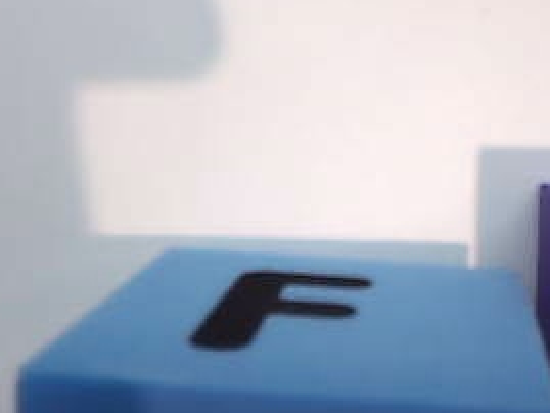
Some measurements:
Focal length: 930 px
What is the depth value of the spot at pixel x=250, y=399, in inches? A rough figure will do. around 3 in
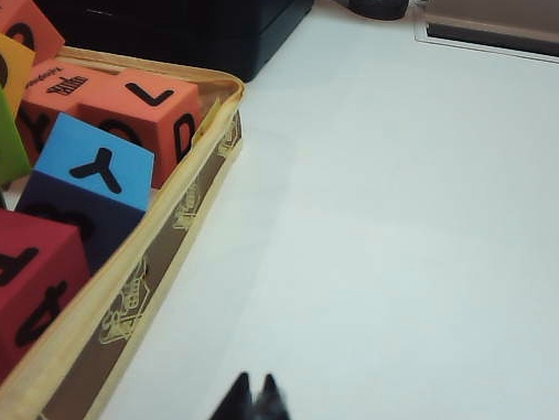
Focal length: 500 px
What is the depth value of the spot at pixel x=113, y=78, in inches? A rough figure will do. around 13 in
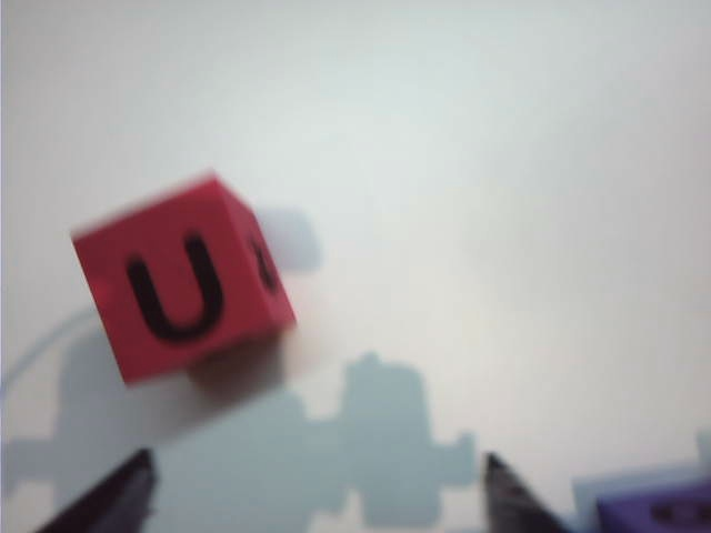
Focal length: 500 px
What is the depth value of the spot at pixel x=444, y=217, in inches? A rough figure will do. around 8 in
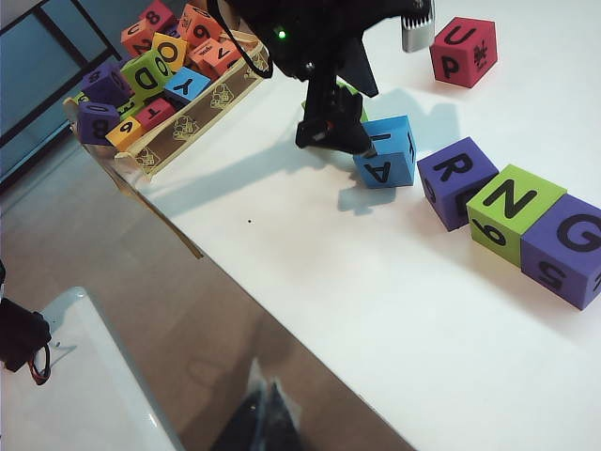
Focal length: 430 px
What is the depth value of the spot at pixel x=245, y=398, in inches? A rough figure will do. around 47 in
